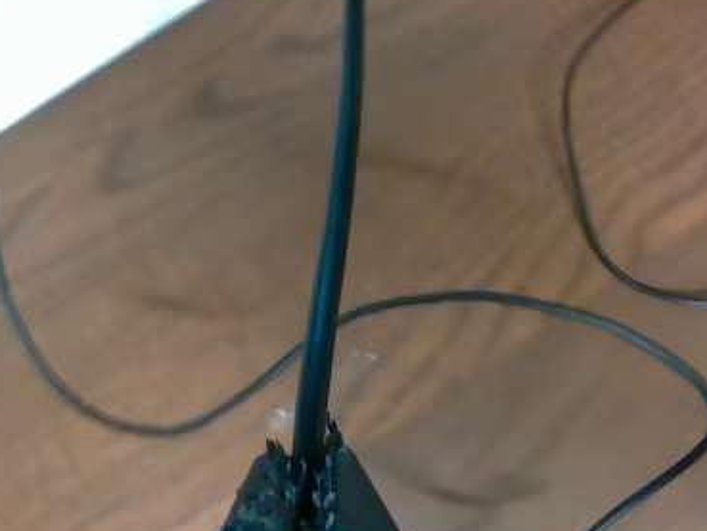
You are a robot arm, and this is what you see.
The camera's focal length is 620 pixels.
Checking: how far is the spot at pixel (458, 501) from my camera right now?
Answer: roughly 38.3 cm
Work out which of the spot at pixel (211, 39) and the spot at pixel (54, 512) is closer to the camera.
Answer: the spot at pixel (54, 512)
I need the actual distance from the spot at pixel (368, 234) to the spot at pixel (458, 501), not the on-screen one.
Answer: roughly 18.0 cm
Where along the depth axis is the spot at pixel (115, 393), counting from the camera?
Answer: roughly 40.6 cm
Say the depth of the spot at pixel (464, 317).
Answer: roughly 41.4 cm
